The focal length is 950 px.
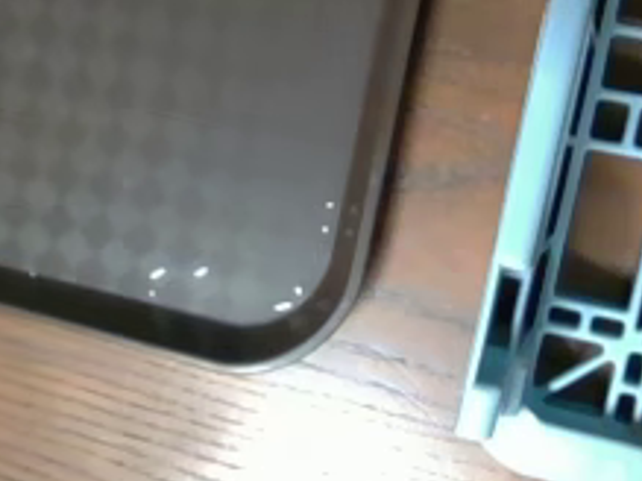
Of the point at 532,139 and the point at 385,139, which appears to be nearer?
the point at 532,139

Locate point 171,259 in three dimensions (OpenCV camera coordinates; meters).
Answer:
(-0.056, 0.007, 0.354)

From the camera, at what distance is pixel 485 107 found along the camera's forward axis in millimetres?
324

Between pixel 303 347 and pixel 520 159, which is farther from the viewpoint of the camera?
pixel 303 347

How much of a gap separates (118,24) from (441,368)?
0.171 metres

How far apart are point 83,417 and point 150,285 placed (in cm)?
6.3

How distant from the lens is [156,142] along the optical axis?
35.1 cm

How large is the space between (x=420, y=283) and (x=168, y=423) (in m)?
0.113

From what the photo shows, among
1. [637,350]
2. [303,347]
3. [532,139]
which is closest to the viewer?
[532,139]

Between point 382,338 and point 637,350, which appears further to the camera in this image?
point 382,338

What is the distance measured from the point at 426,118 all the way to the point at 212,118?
0.077 m

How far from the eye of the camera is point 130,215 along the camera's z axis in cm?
35.7

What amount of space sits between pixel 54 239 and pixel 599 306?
0.202 metres

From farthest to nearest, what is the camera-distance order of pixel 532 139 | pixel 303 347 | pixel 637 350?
pixel 303 347
pixel 637 350
pixel 532 139

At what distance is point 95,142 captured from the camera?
0.357 meters

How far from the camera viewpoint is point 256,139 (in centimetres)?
34.2

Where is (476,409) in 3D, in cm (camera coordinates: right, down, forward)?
(3.8, 4.1, 23.3)

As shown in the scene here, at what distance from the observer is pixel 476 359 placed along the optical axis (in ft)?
0.761

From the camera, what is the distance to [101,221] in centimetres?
36.0

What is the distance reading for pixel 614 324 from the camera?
1.003 ft

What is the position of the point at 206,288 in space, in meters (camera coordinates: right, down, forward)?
(-0.042, 0.018, 0.352)

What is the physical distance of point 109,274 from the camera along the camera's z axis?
0.361 m

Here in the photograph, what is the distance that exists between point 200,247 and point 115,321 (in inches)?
1.70
